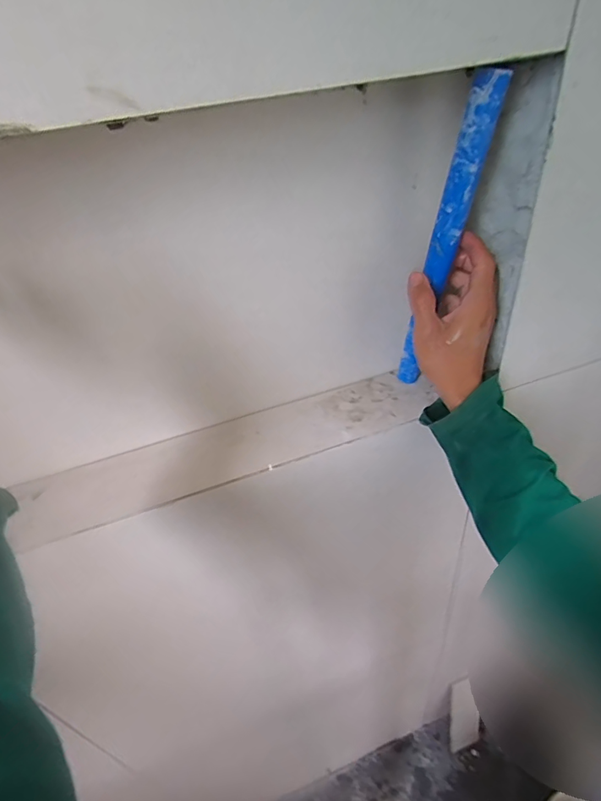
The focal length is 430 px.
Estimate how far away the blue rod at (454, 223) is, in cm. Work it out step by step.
Opposite edges: (494, 68), (399, 380)
Physical size ≈ 30.6 cm
Size in pixels = √((494 − 399)² + (380 − 68)²) = 326 px
Distance from the camera = focal length × physical size ÷ size in pixels = 430 × 30.6 ÷ 326 = 40.4 cm
